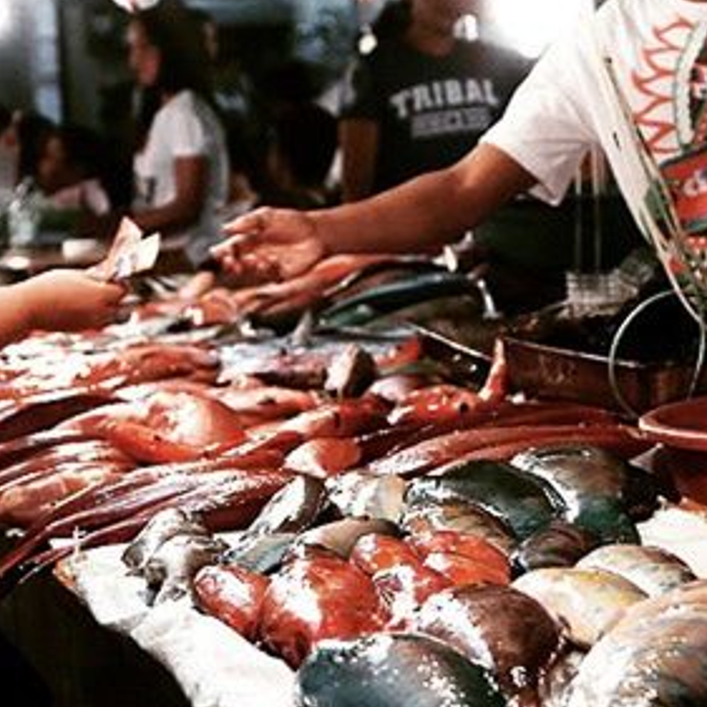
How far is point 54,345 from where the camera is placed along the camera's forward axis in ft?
23.6

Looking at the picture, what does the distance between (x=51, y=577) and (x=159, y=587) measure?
580mm

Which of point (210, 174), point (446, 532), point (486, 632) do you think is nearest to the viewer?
point (486, 632)

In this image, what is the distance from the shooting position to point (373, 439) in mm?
4879

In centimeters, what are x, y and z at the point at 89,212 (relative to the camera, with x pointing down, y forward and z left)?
(-88, 1372, 164)

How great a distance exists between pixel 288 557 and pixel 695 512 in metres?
0.75

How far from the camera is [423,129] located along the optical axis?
9.31 m

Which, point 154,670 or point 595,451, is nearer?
point 154,670

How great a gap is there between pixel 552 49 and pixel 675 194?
65 centimetres

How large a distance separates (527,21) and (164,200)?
21.5ft

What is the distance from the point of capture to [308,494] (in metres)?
4.16

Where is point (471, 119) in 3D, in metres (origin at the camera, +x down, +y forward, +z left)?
(-0.98, 9.35, -0.50)

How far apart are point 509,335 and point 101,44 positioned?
70.9 ft

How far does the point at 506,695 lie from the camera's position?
2.94 meters

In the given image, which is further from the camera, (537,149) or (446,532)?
(537,149)

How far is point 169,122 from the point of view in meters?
12.1

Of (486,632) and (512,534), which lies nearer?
(486,632)

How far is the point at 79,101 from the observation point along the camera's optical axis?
26884 mm

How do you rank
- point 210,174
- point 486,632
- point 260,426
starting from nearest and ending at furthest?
point 486,632 < point 260,426 < point 210,174

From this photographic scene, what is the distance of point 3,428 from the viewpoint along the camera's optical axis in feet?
17.6

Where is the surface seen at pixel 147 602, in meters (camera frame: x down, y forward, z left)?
(0.44, 3.90, 0.36)

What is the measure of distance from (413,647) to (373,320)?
4.27m

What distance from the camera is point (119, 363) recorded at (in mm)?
6309
